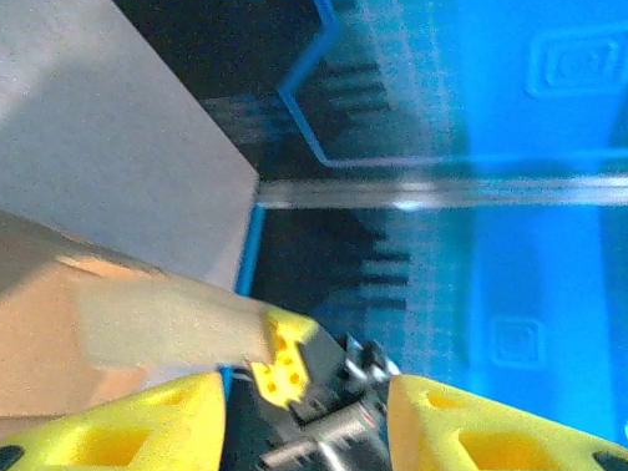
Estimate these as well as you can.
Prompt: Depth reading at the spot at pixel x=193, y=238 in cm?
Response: It's 75.5 cm away.

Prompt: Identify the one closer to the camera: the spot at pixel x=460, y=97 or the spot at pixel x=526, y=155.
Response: Pretty sure it's the spot at pixel x=460, y=97.

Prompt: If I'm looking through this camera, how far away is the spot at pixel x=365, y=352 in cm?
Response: It's 41.4 cm away.

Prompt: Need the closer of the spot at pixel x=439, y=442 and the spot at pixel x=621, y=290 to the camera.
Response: The spot at pixel x=439, y=442, it seems.

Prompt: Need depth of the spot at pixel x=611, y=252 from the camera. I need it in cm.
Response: 77.0 cm or so.

